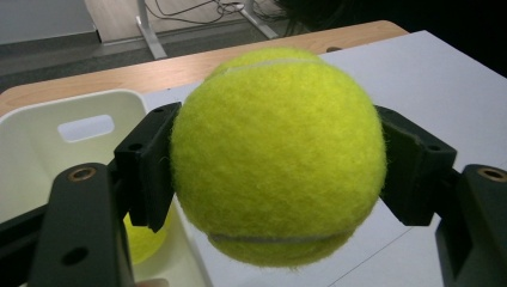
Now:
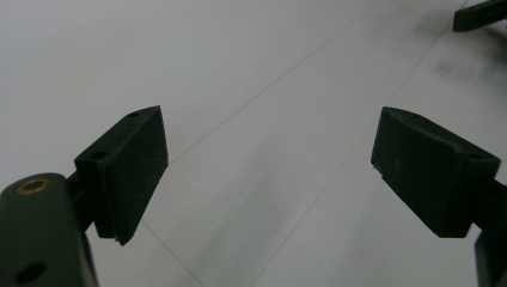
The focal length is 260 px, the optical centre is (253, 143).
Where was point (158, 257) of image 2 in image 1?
out of view
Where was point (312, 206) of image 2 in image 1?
out of view
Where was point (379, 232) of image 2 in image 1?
out of view
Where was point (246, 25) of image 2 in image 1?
hidden
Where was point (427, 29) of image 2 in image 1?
out of view
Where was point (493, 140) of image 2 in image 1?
out of view
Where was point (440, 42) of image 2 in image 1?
out of view
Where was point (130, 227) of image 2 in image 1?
on the gripper
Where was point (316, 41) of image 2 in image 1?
hidden
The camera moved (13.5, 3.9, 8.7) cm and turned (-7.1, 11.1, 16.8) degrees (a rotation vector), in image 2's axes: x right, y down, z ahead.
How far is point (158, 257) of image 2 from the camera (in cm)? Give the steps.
Match in image 1: out of view, so can't triangulate
Estimated depth ≈ 14.4 cm
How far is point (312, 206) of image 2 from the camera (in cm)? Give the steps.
Match in image 1: out of view, so can't triangulate
Estimated depth ≈ 17.4 cm
